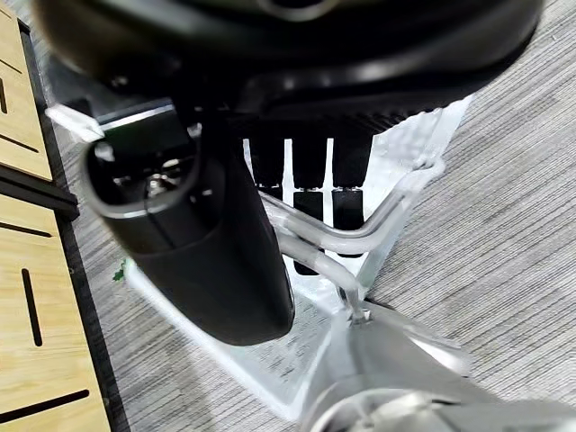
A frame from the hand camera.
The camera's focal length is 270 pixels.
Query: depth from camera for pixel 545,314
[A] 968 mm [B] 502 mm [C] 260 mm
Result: [B]
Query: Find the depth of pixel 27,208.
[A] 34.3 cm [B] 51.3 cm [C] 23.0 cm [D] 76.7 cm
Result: [D]
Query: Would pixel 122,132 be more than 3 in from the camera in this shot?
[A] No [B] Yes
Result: [A]
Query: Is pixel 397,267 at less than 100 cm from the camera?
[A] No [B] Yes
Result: [B]
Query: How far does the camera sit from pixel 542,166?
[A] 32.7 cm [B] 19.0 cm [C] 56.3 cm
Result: [C]
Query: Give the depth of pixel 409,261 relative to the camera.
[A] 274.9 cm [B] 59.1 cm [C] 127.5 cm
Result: [B]
